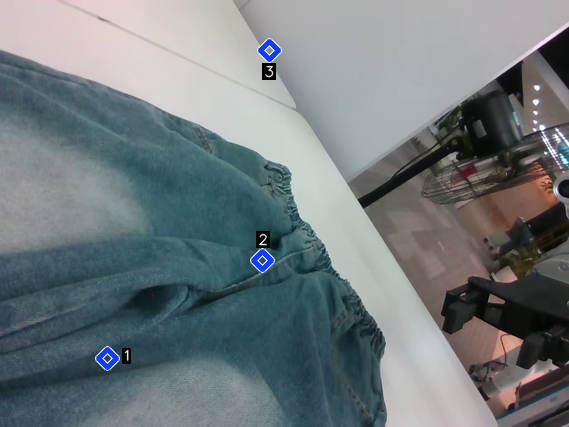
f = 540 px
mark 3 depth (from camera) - 99 cm.
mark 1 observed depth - 27 cm.
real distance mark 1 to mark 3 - 81 cm.
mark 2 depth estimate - 45 cm.
